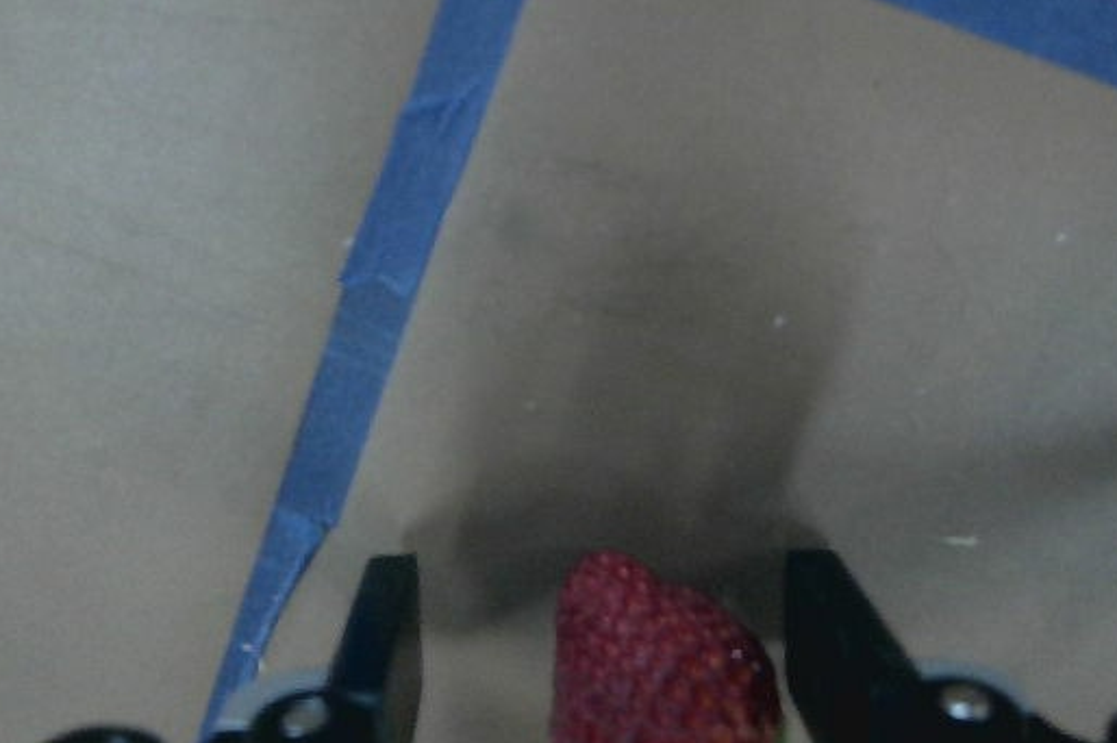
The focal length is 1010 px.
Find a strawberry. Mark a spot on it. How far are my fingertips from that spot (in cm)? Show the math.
Where the fingertips would meet: pixel (601, 607), depth ≈ 16.0 cm
Strawberry: pixel (663, 681), depth ≈ 12.8 cm
Ahead = object depth − fingertip depth = 12.8 − 16.0 = -3.2 cm
Right of the fingertips ≈ 0.5 cm
Down from the fingertips ≈ -0.2 cm
Total distance = √(ahead² + right² + down²) = √((-3.2)² + 0.5² + (-0.2)²) = 3.2 cm
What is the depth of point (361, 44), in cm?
13.0
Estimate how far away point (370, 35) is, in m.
0.130
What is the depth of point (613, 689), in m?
0.129
